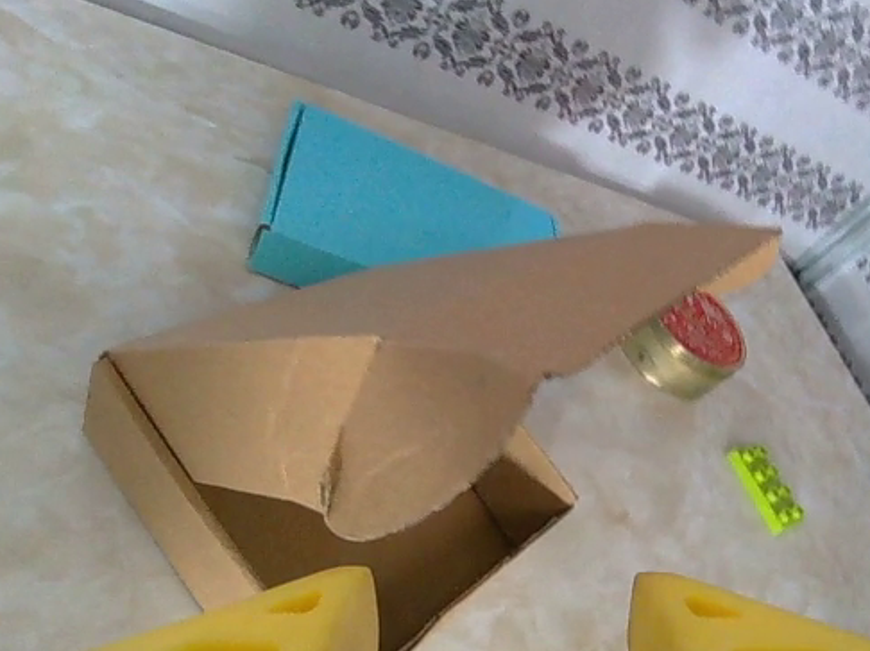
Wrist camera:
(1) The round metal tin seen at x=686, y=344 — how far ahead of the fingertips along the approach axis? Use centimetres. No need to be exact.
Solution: 38 centimetres
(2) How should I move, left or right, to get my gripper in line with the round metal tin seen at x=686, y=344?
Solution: Right
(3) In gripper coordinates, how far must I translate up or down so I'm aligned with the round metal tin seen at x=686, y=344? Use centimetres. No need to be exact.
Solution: 14 centimetres down
